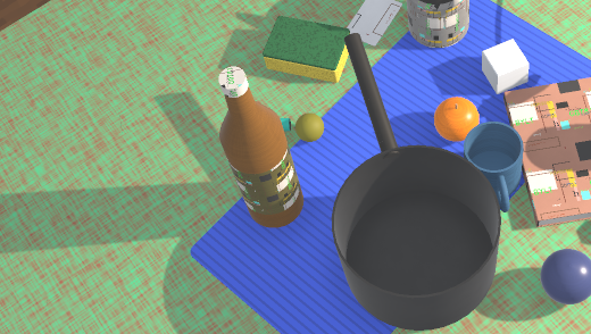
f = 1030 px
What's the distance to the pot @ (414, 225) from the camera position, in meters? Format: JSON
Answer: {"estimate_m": 1.33}
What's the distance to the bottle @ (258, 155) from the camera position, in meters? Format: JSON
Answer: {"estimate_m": 1.20}
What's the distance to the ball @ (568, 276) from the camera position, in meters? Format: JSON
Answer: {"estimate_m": 1.21}
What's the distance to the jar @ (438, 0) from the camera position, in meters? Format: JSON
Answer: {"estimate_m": 1.37}
